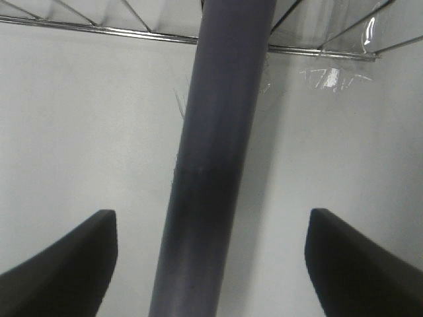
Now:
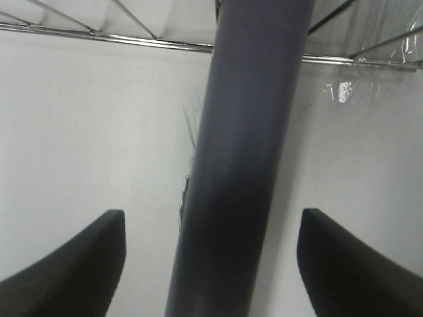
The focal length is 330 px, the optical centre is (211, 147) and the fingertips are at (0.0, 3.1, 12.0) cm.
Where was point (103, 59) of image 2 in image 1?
[103, 50]
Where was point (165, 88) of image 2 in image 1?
[158, 76]
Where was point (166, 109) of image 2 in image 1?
[159, 94]
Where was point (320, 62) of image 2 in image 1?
[293, 53]
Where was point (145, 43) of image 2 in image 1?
[140, 35]
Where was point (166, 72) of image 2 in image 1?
[159, 63]
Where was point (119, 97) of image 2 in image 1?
[117, 85]
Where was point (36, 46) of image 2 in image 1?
[43, 38]
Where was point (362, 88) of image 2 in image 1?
[330, 76]
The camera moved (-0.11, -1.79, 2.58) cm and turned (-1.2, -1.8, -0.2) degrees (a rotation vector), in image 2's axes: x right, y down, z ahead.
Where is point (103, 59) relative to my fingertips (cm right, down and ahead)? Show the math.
In image 1: (103, 50)
Lens distortion: small
Without the rotation = (103, 50) rotated by (1.2, 1.8, 0.2) degrees = (114, 43)
Parallax in y = 43 - 59 = -16 px
Pixels from centre = 43 - 147 = -104 px
Depth = (focal length * move down - pixels from centre * move ahead) / parallax = (330 * (-1.79) - (-104) * 2.58) / (-16) = (-590.7 - (-268.32)) / (-16) = -322.38 / (-16) = 20.1 cm
Right of the camera = (x - centre x) * depth / focal length = (103 - 211) * 20.1 / 330 = -6.6 cm
Down from the camera = (y - centre y) * depth / focal length = (59 - 147) * 20.1 / 330 = -5.4 cm
From the fingertips = (right, down, depth) - fingertips = (-6.6, -5.4, 20.1) - (0.0, 3.1, 12.0) = (-6.6, -8.5, 8.1) cm
If I closed now, would that point be between the fingertips? no
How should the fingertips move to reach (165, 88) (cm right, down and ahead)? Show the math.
In image 1: (158, 76)
Lens distortion: small
Without the rotation = (158, 76) rotated by (1.2, 1.8, 0.2) degrees = (169, 69)
Parallax in y = 69 - 88 = -19 px
Pixels from centre = 69 - 147 = -78 px
Depth = (focal length * move down - pixels from centre * move ahead) / parallax = (330 * (-1.79) - (-78) * 2.58) / (-19) = (-590.7 - (-201.24)) / (-19) = -389.46 / (-19) = 20.5 cm
Right of the camera = (x - centre x) * depth / focal length = (165 - 211) * 20.5 / 330 = -2.9 cm
Down from the camera = (y - centre y) * depth / focal length = (88 - 147) * 20.5 / 330 = -3.7 cm
From the fingertips = (right, down, depth) - fingertips = (-2.9, -3.7, 20.5) - (0.0, 3.1, 12.0) = (-2.9, -6.8, 8.5) cm
If I closed now, would that point be between the fingertips? no
